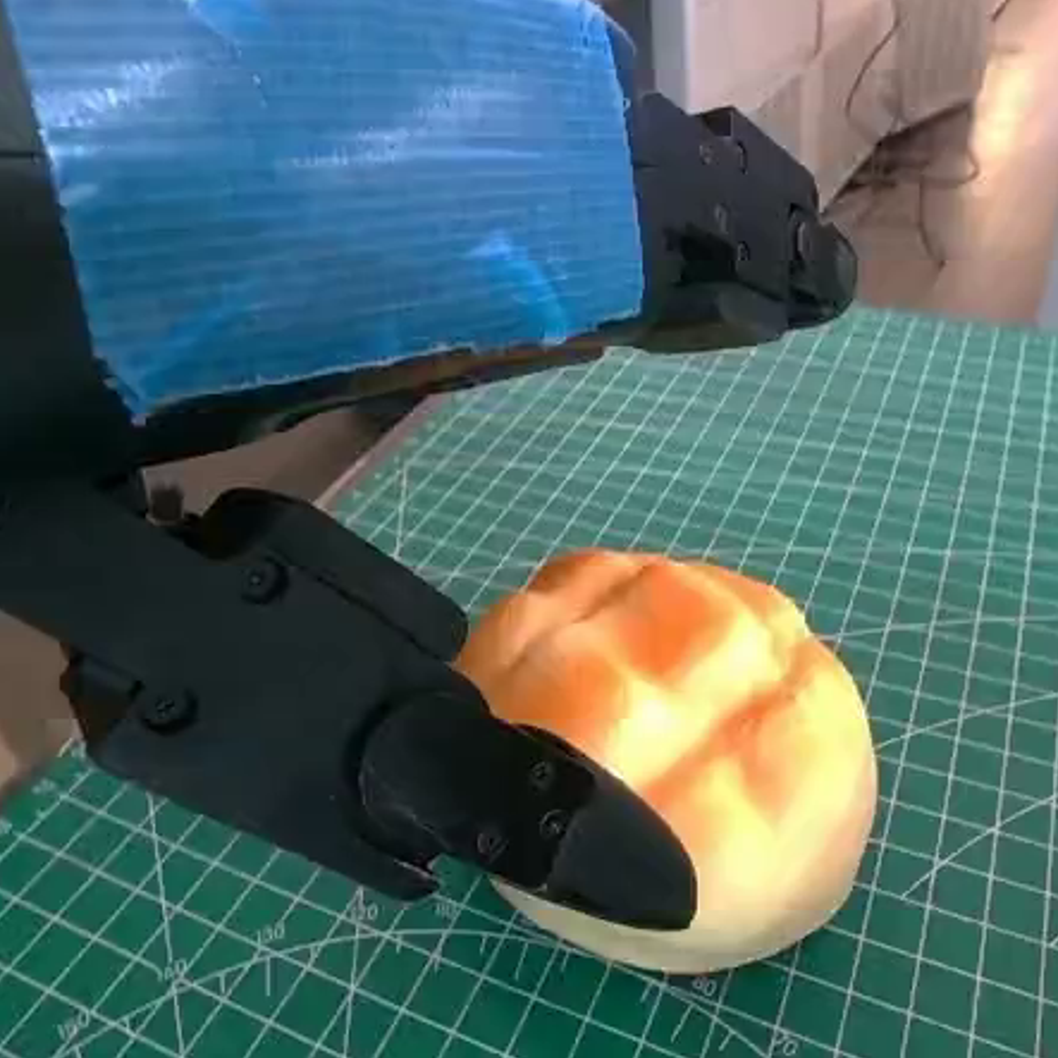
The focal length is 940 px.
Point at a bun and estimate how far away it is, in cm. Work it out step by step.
Pixel: (705, 717)
Edges: (642, 554), (709, 974)
Span in the image = √((709 - 642)² + (974 - 554)²) = 425 px
Physical span ≈ 6.8 cm
Distance = focal length × physical span / span in the image = 940 × 6.8 / 425 = 15.0 cm
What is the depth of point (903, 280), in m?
1.98
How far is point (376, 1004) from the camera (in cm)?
15.0
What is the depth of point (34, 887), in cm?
16.9
